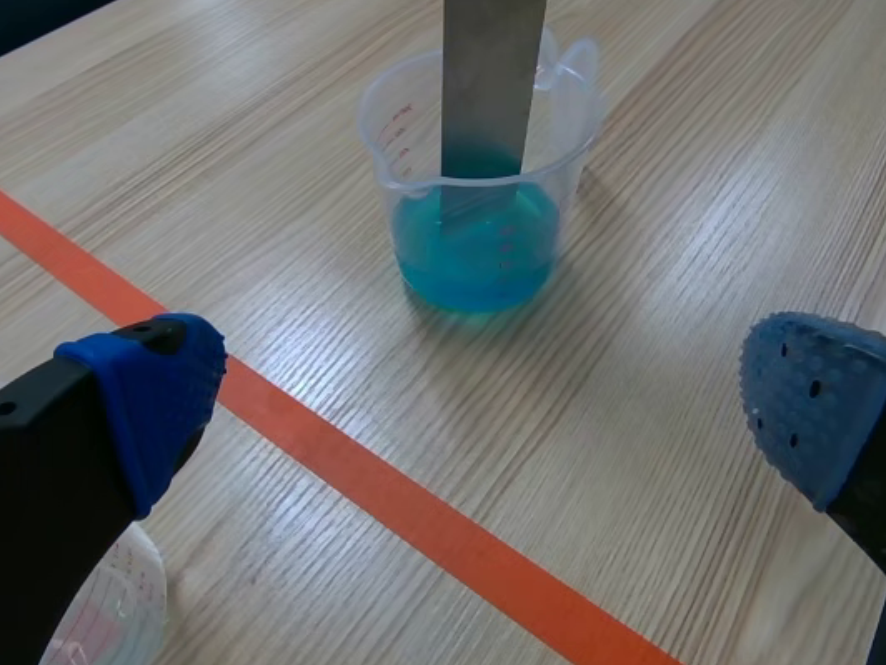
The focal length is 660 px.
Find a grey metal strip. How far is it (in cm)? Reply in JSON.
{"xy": [493, 52], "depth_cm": 22.0}
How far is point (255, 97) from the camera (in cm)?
41.2
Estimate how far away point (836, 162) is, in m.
0.337
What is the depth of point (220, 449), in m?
0.254
